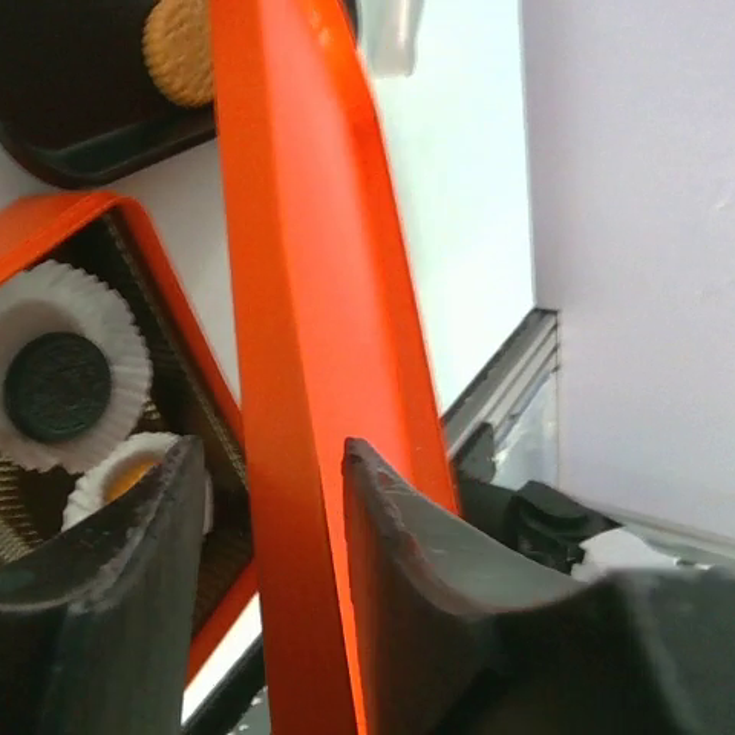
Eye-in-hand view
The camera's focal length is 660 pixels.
Q: Suppose the picture is shown in a mirror. Does the white liner cup located at (52,299) then appear on the left?
A: no
Q: Suppose the white liner cup located at (52,299) and a cup placed at the exact middle of the image trade positions. Which way does the cup travel, left or right?
A: left
